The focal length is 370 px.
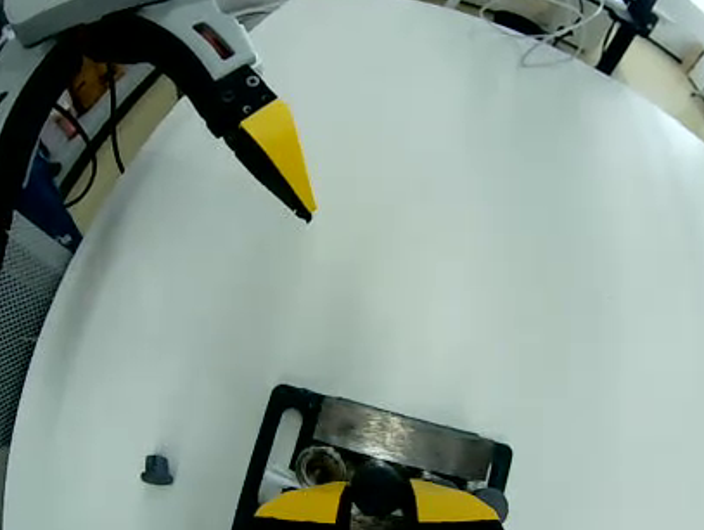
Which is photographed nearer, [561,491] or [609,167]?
[561,491]

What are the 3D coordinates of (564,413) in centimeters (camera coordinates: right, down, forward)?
(13.5, 9.0, 18.9)

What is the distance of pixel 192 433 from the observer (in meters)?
0.175

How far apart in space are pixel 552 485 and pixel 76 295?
13.42 inches

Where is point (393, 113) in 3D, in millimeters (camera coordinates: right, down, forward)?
(34, -130, 293)

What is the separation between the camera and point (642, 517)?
0.152 m

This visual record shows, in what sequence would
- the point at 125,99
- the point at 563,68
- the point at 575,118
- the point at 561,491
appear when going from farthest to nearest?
the point at 125,99 → the point at 563,68 → the point at 575,118 → the point at 561,491

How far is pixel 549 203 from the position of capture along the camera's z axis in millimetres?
262

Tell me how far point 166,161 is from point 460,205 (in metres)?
0.228

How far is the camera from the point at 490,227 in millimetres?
246

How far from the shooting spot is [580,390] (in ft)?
0.643

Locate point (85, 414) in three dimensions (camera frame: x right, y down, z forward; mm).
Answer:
(-170, 87, 172)

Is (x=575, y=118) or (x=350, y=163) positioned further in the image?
(x=575, y=118)

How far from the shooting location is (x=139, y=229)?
23.1 cm

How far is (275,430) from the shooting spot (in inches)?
6.92

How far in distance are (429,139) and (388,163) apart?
0.154 feet

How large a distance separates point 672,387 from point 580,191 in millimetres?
185

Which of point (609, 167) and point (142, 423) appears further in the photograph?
point (609, 167)

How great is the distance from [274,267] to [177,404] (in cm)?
10.1

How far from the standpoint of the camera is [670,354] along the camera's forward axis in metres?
0.210

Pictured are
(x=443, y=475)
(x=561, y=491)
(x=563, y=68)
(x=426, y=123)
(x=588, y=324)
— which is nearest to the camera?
(x=443, y=475)

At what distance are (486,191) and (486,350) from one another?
123 millimetres

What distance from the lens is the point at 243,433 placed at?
177 millimetres
